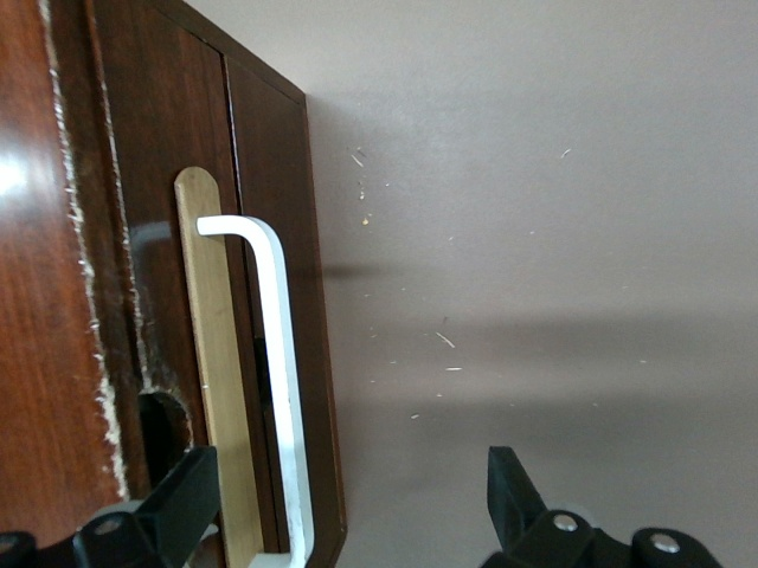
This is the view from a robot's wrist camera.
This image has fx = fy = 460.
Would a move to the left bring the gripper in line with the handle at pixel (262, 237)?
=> Yes.
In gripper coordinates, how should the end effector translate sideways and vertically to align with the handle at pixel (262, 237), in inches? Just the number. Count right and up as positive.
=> (-1.5, 3.2)
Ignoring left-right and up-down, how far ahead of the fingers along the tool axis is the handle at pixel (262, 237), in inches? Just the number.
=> 1.0
